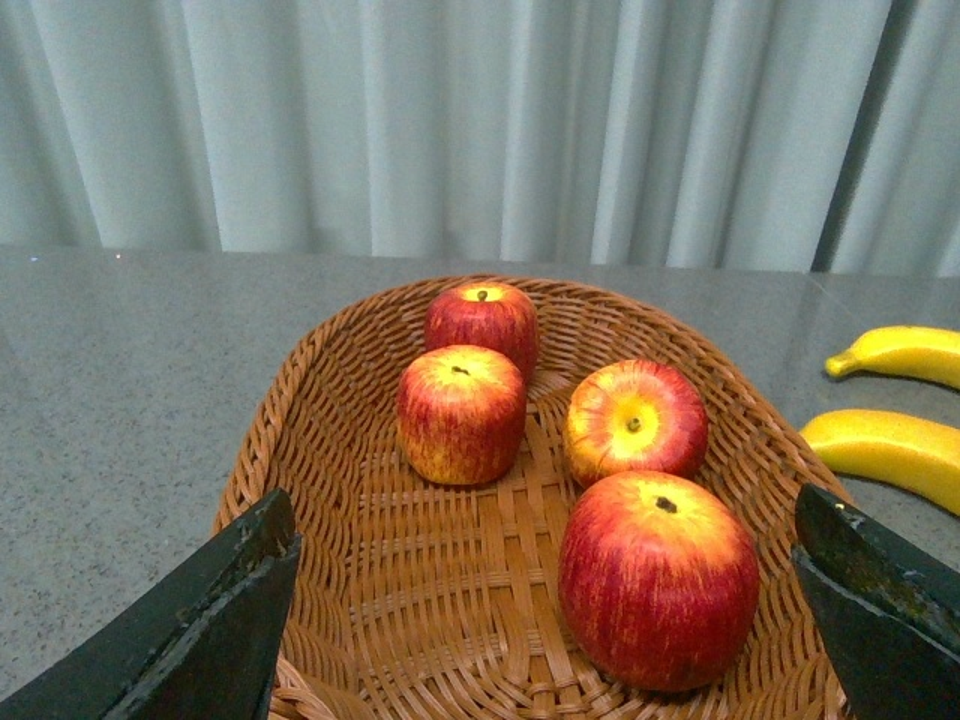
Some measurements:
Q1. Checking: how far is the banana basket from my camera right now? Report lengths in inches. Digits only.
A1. 9.5

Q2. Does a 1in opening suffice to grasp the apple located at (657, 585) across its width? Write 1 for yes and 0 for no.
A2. 0

